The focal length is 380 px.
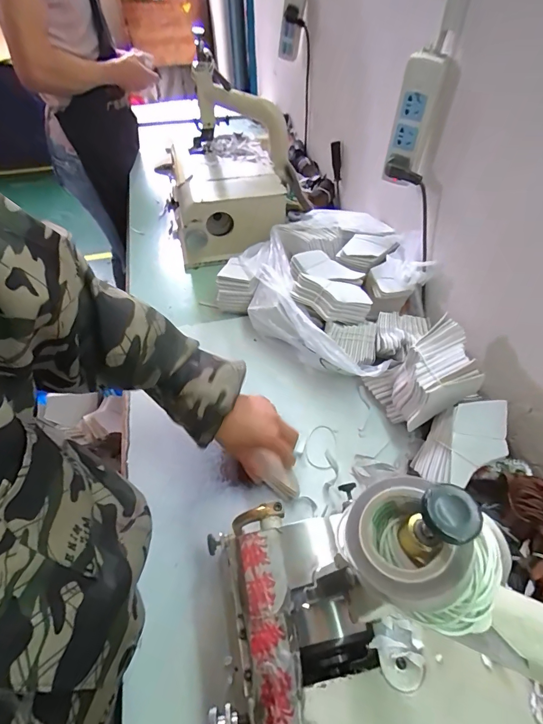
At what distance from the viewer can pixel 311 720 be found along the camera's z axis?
0.28 m

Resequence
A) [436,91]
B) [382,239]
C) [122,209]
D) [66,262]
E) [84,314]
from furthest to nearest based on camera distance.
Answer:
[122,209]
[382,239]
[436,91]
[84,314]
[66,262]

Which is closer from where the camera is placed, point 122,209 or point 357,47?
point 357,47

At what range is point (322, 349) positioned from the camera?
0.59 metres

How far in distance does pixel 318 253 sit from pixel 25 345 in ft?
1.68

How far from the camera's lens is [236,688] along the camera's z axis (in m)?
0.39

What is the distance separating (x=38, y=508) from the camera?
1.005ft

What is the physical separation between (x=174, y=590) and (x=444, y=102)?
0.71 metres

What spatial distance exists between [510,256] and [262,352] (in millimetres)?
423

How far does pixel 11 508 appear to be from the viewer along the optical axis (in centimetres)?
27.1

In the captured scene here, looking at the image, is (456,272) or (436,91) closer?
(436,91)

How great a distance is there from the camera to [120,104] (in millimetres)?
1034

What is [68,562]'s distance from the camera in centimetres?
31.8

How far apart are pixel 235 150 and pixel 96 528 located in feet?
2.73

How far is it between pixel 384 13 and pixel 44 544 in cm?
81.7

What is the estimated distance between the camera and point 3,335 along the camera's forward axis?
30.3 centimetres

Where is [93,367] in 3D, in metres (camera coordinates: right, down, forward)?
(-0.215, 0.007, 0.456)

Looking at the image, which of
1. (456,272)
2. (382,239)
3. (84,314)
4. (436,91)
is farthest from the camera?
(382,239)

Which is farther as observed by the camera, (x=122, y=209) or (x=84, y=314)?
(x=122, y=209)

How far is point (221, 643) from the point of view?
422mm

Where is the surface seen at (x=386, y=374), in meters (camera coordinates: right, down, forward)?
(0.183, 0.020, 0.601)

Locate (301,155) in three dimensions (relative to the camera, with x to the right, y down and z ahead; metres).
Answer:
(0.088, -0.606, 1.109)

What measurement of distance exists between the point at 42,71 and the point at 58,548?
3.265 ft
